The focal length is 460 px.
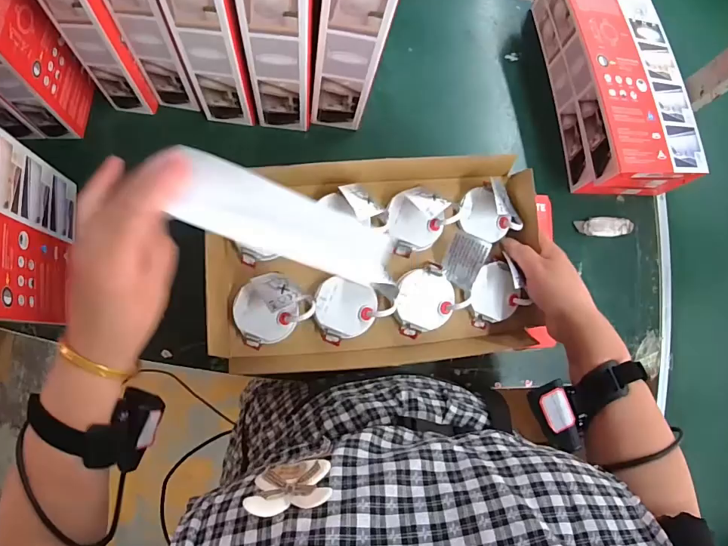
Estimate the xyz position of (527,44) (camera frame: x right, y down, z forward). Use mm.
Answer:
(264, -342, 625)

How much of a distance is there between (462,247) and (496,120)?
0.24 metres

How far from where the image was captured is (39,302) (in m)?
0.40

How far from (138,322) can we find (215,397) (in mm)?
1042

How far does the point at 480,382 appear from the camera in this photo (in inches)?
21.73

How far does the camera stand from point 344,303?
0.44m

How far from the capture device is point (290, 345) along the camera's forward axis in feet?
1.47

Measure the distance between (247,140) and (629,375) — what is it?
0.51 metres

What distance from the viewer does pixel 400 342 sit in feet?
1.53

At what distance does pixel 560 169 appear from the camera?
23.65 inches

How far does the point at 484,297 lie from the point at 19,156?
19.54 inches

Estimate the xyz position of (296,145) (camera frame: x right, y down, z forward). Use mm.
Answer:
(-84, -159, 562)

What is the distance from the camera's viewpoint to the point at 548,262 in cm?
43.1

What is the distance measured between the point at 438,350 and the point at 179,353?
29.2 centimetres

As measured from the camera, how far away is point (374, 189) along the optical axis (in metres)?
0.47

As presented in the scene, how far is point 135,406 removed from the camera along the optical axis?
31.3cm

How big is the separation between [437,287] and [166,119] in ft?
1.31

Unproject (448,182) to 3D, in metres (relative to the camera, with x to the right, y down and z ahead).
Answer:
(0.092, -0.096, 0.487)
